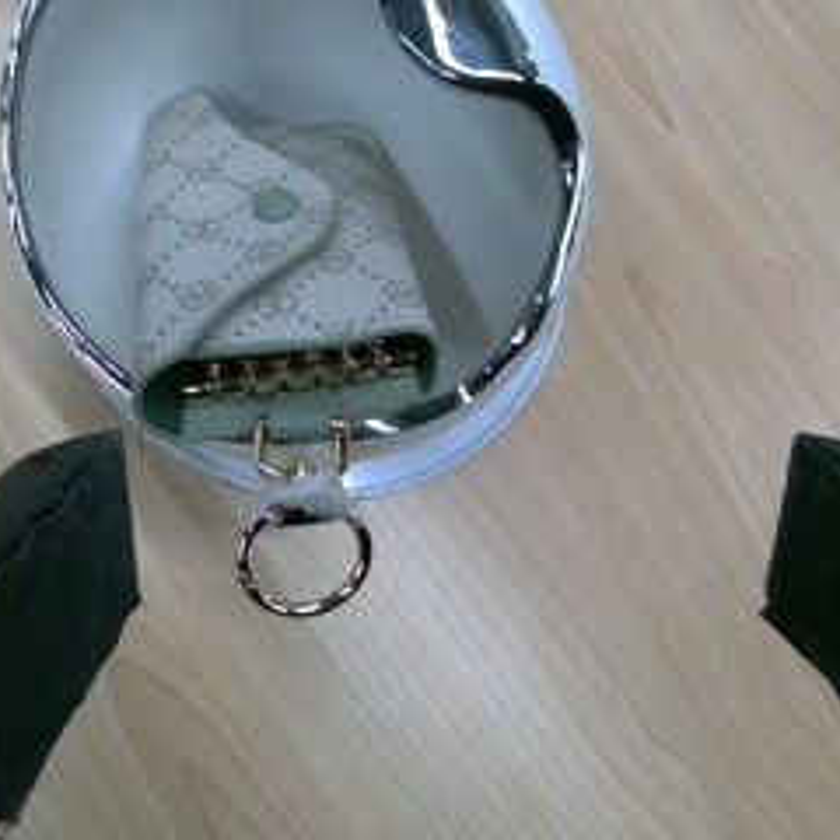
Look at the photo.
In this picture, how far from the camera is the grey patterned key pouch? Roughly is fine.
6 in
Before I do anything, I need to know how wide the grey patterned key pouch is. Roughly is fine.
2 in
